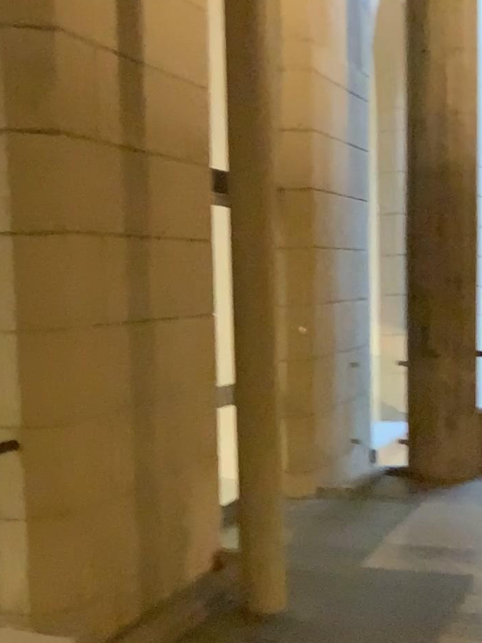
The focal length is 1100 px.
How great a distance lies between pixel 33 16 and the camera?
436 centimetres

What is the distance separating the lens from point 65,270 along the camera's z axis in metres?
4.46

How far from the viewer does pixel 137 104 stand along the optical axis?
507cm

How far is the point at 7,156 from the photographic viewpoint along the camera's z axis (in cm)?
432

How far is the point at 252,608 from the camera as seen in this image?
475 cm

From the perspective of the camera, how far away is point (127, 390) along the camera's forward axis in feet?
16.1
